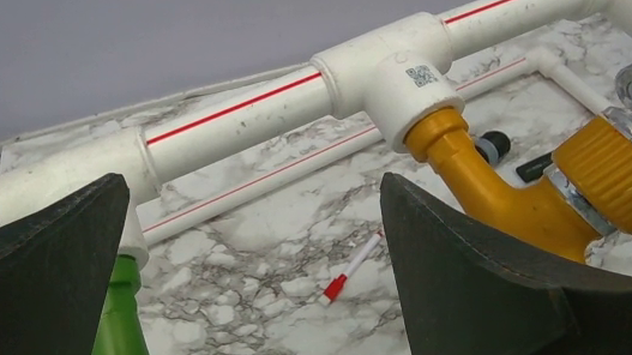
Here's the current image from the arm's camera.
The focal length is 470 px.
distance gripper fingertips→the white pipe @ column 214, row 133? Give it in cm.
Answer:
It's 5.9 cm.
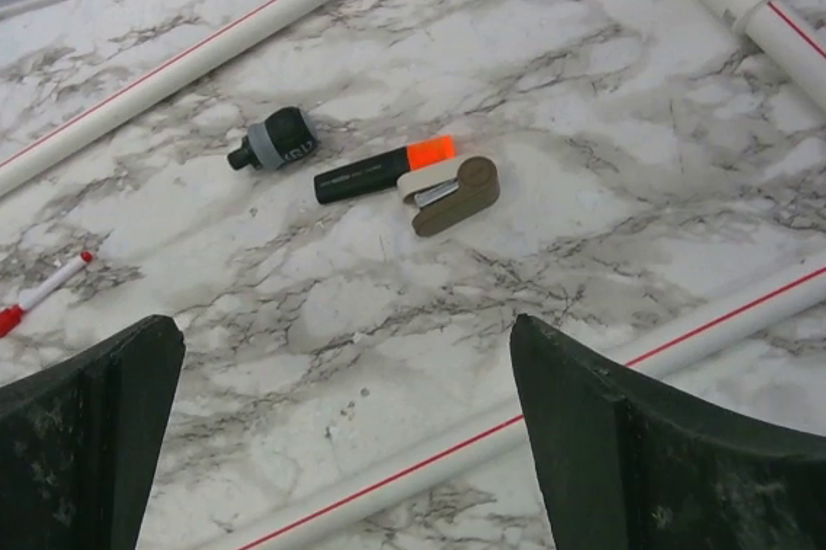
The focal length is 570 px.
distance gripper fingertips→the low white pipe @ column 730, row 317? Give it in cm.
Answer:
It's 27.0 cm.
